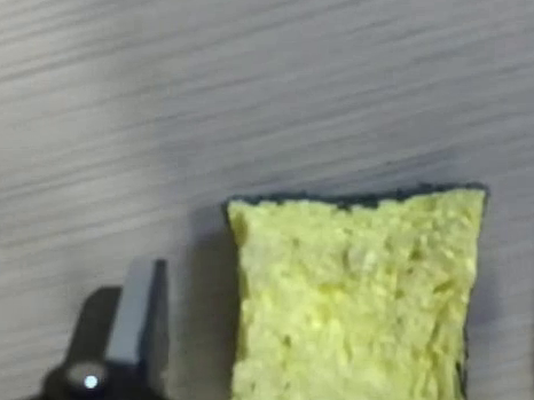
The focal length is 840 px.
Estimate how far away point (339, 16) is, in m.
0.164
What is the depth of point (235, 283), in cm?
19.0
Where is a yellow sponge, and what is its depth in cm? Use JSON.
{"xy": [356, 273], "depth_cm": 16.9}
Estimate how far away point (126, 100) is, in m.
0.172
